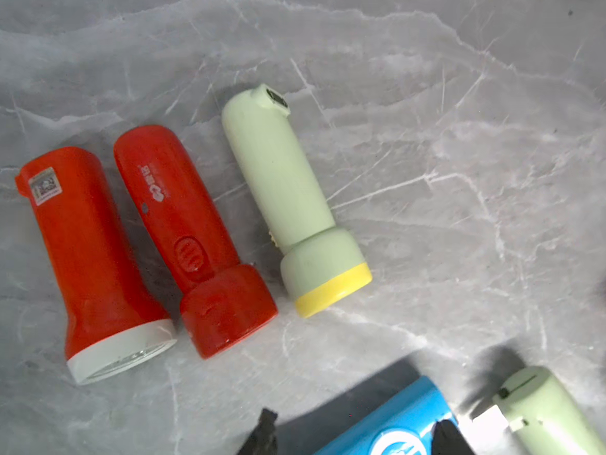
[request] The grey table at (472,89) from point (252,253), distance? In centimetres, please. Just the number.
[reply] 17.6
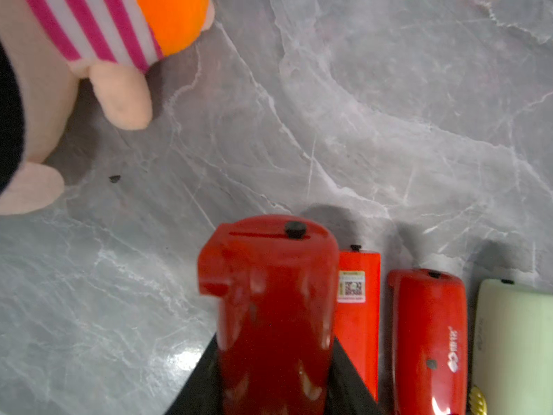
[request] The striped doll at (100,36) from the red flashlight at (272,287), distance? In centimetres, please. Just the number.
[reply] 11.7
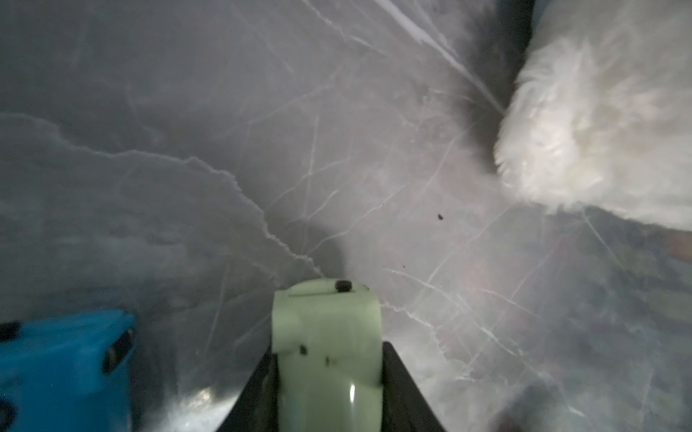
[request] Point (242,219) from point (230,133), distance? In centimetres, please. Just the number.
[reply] 2.9
